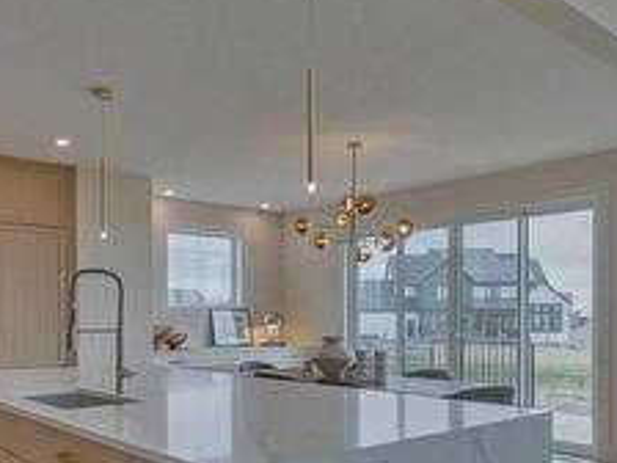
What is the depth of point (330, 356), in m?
4.26
